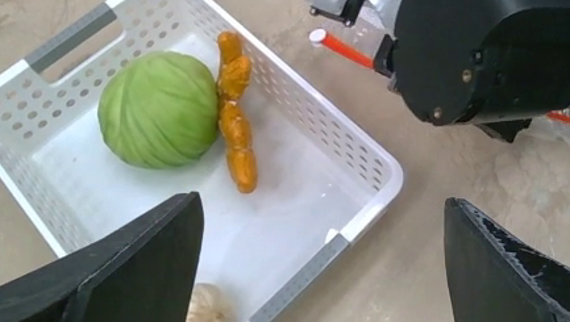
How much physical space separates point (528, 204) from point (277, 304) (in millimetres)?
228

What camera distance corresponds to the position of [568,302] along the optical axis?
0.255 ft

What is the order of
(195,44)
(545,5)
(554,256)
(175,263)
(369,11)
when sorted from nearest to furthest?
(175,263)
(545,5)
(369,11)
(554,256)
(195,44)

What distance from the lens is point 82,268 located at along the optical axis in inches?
3.86

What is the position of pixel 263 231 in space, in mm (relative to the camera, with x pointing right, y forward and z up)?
(-16, 475, -57)

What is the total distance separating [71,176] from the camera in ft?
1.72

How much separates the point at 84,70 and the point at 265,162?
18.0cm

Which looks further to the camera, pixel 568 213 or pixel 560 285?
pixel 568 213

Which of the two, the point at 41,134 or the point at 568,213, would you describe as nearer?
the point at 568,213

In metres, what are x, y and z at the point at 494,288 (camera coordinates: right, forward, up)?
(0.035, 0.094, -0.021)

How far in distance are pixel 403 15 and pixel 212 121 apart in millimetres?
271

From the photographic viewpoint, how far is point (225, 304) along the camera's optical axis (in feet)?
1.41

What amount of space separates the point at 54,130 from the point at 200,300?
0.23m

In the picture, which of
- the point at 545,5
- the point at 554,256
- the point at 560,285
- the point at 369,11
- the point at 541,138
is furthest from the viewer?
the point at 541,138

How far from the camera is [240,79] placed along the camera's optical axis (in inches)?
17.67

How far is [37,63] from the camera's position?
483 millimetres

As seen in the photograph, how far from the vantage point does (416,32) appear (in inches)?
8.15

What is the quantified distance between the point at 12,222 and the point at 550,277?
1.672 feet

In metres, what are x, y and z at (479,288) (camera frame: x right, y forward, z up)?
(0.036, 0.104, -0.024)

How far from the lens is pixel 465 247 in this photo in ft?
0.39

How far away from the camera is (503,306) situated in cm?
9.0

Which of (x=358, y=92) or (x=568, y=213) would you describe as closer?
(x=568, y=213)

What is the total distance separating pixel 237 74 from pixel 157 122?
7.1 centimetres
